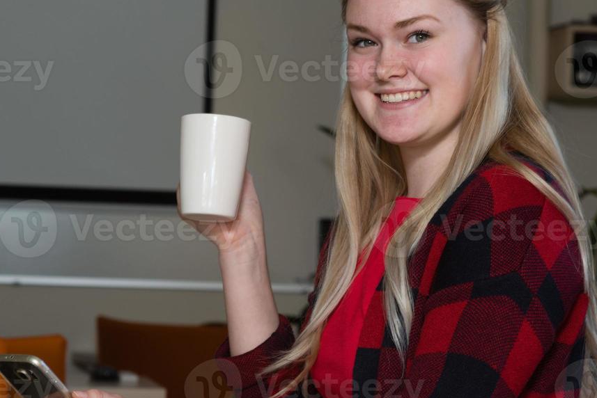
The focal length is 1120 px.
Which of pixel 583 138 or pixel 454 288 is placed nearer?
pixel 454 288

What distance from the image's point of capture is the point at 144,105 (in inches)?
189

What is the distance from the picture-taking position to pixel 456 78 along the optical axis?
4.97ft

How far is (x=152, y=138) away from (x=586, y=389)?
11.9 feet

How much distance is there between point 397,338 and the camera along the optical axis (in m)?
1.39

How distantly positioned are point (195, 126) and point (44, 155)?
3.49 meters

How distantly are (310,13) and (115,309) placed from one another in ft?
5.02

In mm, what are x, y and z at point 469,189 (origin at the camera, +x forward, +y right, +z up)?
(1353, 206, 11)

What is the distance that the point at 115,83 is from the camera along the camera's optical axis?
15.7 feet

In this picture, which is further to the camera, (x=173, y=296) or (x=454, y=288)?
(x=173, y=296)

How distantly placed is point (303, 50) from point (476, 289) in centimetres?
370

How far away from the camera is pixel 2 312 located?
4589 millimetres

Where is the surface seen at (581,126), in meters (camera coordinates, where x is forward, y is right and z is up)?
(4.91, 1.23, 0.31)

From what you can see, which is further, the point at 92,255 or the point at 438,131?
the point at 92,255

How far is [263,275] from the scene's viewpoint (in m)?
1.57

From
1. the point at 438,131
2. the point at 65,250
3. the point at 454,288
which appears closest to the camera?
the point at 454,288

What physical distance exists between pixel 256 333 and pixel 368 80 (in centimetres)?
39

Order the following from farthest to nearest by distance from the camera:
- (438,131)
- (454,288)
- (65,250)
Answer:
1. (65,250)
2. (438,131)
3. (454,288)

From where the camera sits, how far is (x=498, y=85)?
1.50 m

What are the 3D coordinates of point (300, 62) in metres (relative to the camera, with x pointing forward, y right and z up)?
(4.88, 0.01, 0.59)

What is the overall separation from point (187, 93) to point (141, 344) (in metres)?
1.47

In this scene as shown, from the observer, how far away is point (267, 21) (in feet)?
16.0

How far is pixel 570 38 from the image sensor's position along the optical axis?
454 centimetres
